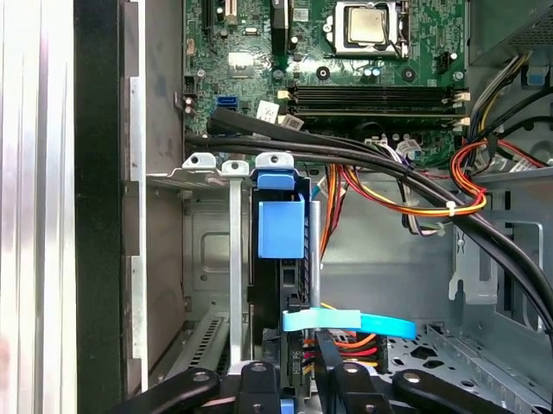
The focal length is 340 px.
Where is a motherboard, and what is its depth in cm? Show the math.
Location: (361, 69)
Endpoints: (184, 83), (463, 83)
Span in the image = 463 - 184 = 279 px
Actual span: about 24.5 cm
Depth = focal length * actual span / span in the image = 340 * 24.5 / 279 = 29.9 cm
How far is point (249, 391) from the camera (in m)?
0.098
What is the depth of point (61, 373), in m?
0.316
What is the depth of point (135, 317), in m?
0.148
